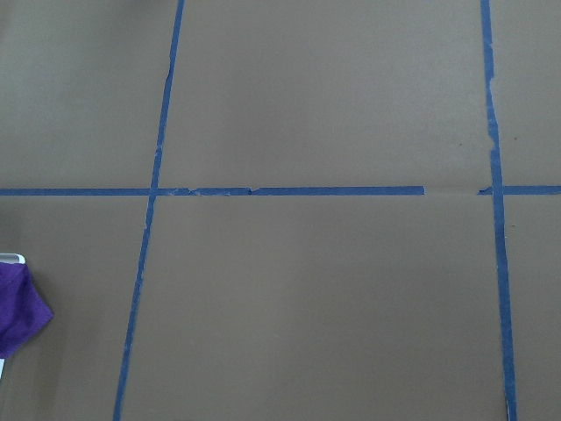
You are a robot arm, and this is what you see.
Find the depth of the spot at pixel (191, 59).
I'd estimate 21.9 in.
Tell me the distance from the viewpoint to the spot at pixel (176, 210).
That's 19.7 in.
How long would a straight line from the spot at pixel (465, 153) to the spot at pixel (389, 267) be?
roughly 5.9 in
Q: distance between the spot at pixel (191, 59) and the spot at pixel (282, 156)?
approx 8.0 in
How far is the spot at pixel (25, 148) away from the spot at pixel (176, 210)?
approx 10.4 in
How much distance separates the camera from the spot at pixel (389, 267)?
Maybe 16.7 in.
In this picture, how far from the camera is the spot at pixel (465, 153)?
Maybe 17.3 in.
